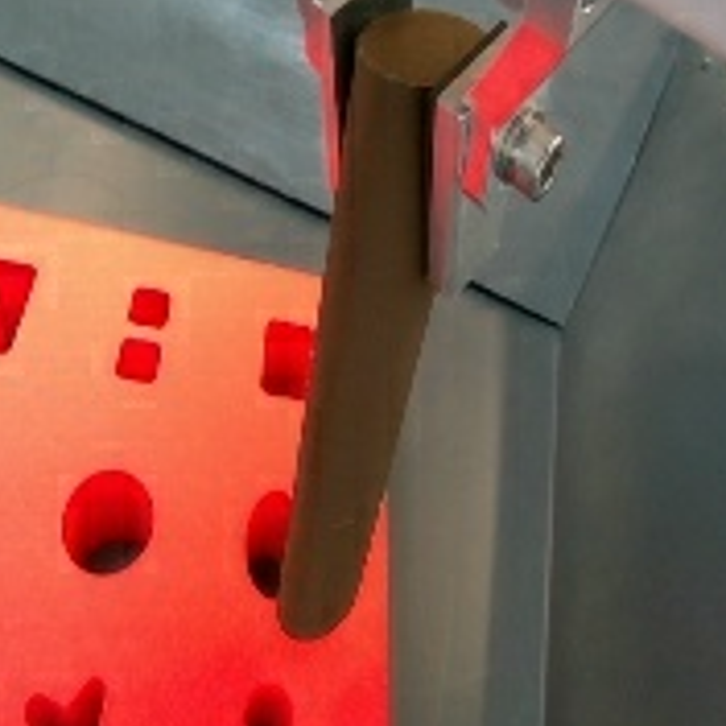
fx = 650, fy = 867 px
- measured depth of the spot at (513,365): 422mm.
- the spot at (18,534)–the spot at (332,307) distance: 174mm.
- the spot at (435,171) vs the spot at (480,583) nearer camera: The spot at (435,171).
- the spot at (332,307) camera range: 150mm.
